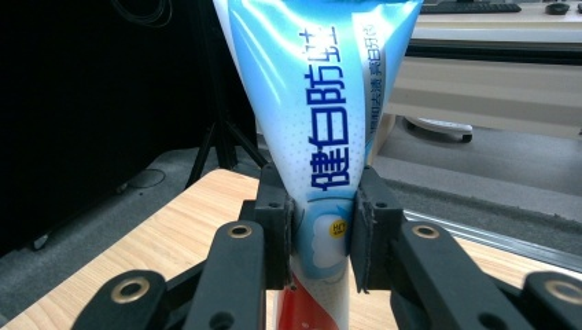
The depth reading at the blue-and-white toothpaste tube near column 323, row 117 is 0.08 m.
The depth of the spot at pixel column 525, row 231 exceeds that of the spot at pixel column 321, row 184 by 1.11 m.
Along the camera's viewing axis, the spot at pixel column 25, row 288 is 1.14 m out.
